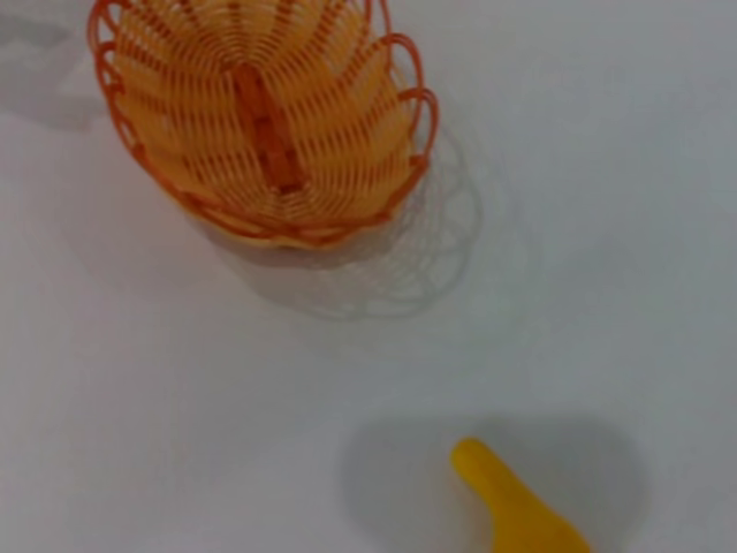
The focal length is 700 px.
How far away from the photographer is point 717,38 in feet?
1.213

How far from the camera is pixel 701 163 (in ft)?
1.055

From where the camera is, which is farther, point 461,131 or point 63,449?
point 461,131

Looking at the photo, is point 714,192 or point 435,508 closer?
point 435,508

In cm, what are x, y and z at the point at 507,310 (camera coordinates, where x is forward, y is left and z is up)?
(27.3, -5.2, -1.3)

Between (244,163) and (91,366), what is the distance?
10.4 cm

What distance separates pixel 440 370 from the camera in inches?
10.14

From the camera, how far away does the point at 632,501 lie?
237 mm

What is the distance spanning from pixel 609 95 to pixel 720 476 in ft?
0.608

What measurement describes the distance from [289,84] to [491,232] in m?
0.115

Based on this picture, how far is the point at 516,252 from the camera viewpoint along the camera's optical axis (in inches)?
11.34

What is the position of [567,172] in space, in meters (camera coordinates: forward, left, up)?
(0.313, -0.086, 0.047)

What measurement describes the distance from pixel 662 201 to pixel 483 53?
0.377ft

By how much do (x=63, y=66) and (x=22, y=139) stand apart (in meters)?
0.047

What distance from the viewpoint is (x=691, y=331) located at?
27.4cm

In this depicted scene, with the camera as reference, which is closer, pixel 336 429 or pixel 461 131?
pixel 336 429

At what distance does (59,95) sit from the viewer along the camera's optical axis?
12.47 inches

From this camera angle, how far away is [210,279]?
27.1 centimetres

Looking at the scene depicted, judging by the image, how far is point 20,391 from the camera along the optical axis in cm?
24.3

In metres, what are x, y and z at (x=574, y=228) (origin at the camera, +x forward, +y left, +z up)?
(0.297, -0.085, 0.021)

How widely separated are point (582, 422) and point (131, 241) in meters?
0.185
